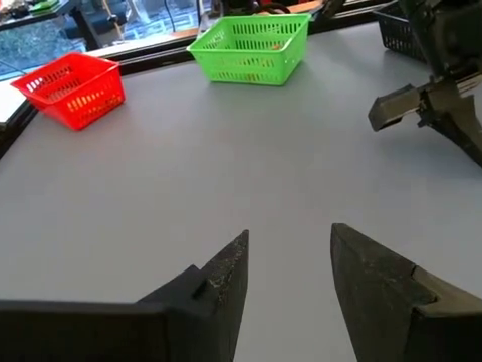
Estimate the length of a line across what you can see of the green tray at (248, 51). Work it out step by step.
True size ≈ 16.8 cm
Edges: (188, 49), (305, 49)
Size in the image = 305 - 188 = 117 px
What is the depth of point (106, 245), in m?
0.30
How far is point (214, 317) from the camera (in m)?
0.06
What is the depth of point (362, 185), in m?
0.29
